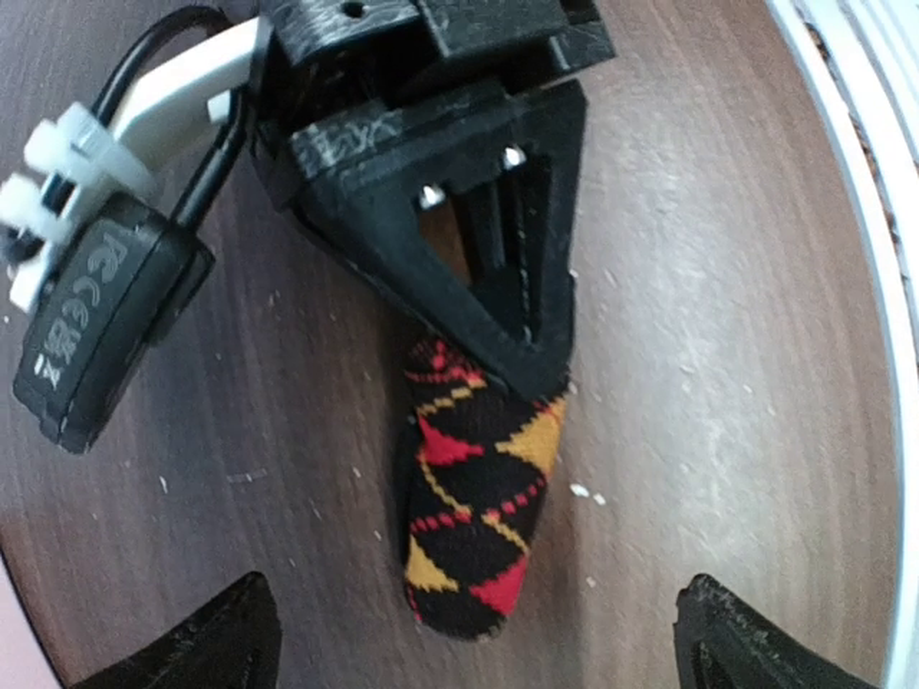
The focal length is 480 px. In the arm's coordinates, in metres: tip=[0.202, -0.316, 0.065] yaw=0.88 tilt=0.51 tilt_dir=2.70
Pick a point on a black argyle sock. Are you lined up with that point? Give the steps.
Black argyle sock: at (481, 503)
Where the gripper would land: (490, 570)
Offset right in the image ≈ -0.002 m
Offset up in the image ≈ 0.019 m
Image right, in the arm's axes = (cos(yaw), sin(yaw)) = (cos(0.88), sin(0.88)) = (0.637, 0.771)
Image up, in the arm's axes = (-sin(yaw), cos(yaw)) = (-0.771, 0.637)
Move = offset right × image right + offset up × image up = -0.002 × (0.637, 0.771) + 0.019 × (-0.771, 0.637) = (-0.016, 0.011) m
Goal = tip + move = (0.202, -0.316) + (-0.016, 0.011) = (0.186, -0.305) m
Length of the move = √((-0.016)² + 0.011²) = 0.019 m
Lined up (within 0.02 m)? 0.019 < 0.02, so yes
